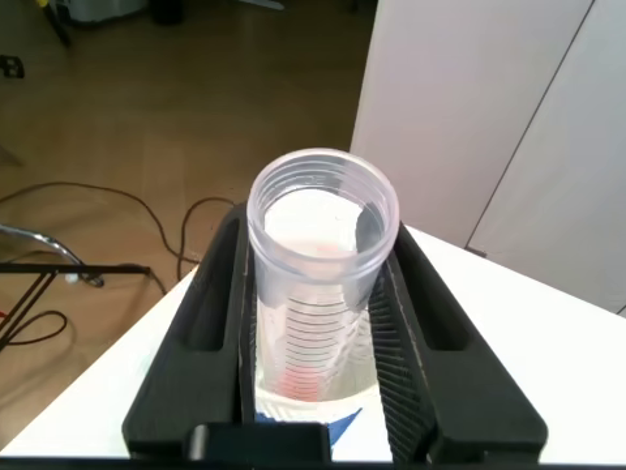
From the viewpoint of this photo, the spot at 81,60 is 215 cm away.
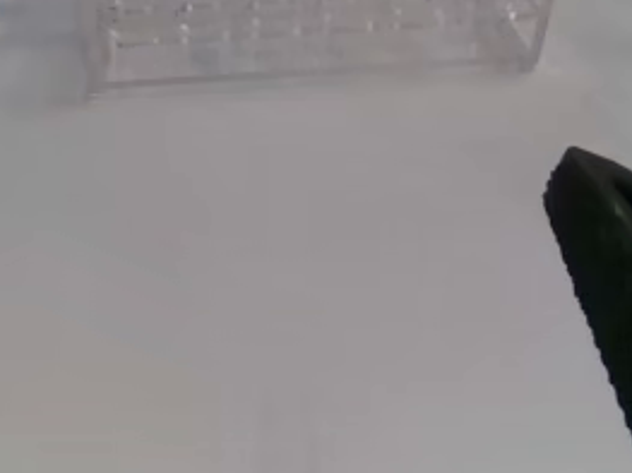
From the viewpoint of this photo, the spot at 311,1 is 39 cm away.
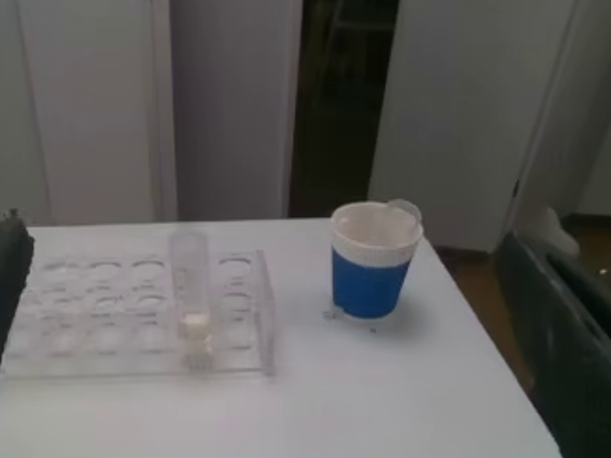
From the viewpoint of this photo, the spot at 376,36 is 280 cm away.
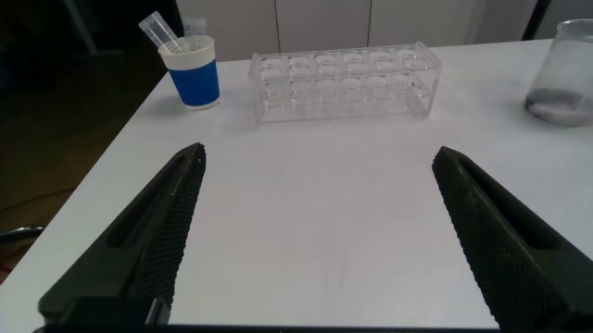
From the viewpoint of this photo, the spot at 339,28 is 130 cm away.
